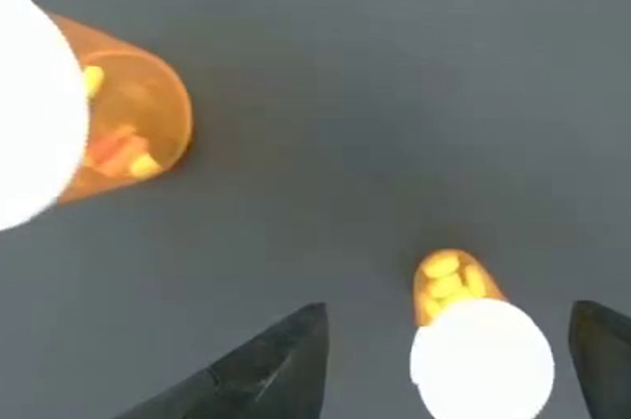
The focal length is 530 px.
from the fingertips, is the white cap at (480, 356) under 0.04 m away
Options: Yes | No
Yes

